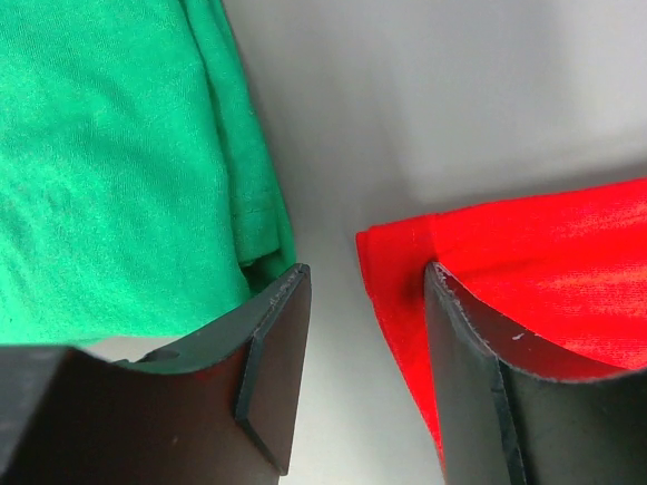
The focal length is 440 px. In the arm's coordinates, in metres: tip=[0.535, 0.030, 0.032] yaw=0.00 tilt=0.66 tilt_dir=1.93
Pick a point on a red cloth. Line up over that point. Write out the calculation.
Red cloth: pixel (603, 270)
Spot straight below the gripper: (367, 270)
Gap right in the image: about 0.073 m
Gap up in the image: about 0.007 m
Image right, in the arm's axes = (cos(yaw), sin(yaw)) = (cos(0.00), sin(0.00)) = (1.000, 0.000)
Image up, in the arm's axes = (-sin(yaw), cos(yaw)) = (0.000, 1.000)
Move = gap right * image right + gap up * image up = 0.073 * (1.000, 0.000) + 0.007 * (0.000, 1.000) = (0.073, 0.007) m
Goal = tip + move = (0.535, 0.030) + (0.073, 0.007) = (0.608, 0.037) m
Distance to move = sqrt(0.073^2 + 0.007^2) = 0.073 m
Lined up already (within 0.02 m)? 0.073 >= 0.02, so no
